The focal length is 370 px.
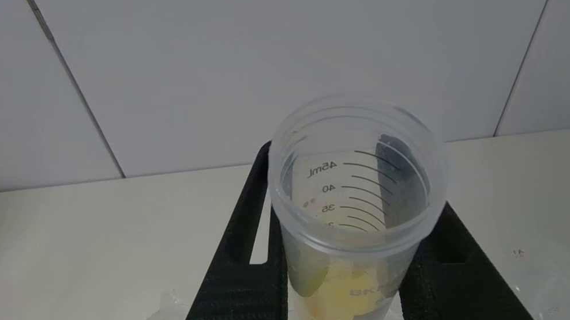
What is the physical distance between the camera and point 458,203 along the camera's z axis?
33.8 centimetres

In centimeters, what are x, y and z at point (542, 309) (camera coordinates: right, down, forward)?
(19.0, 11.1, 26.1)

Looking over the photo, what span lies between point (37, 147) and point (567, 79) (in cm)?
51.7

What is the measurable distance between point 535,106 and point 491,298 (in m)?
0.39

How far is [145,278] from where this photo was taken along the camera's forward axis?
1.020 feet

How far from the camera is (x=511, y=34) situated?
1.036 feet

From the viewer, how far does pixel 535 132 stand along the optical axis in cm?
39.7

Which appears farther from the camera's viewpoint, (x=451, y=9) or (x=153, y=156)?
(x=153, y=156)

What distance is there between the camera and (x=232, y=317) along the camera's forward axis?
0.07 metres

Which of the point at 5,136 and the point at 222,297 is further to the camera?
the point at 5,136

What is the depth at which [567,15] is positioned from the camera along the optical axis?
0.31 metres

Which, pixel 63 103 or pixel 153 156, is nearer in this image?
pixel 63 103

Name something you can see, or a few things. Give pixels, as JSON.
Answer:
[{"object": "beaker", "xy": [354, 242]}]

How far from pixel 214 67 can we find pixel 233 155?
0.333 ft

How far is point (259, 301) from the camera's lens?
2.80 inches

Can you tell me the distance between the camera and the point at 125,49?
30.1 centimetres

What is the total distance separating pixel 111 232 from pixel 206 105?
0.481 ft

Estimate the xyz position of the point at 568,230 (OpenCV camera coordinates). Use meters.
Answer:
(0.247, 0.061, 0.307)
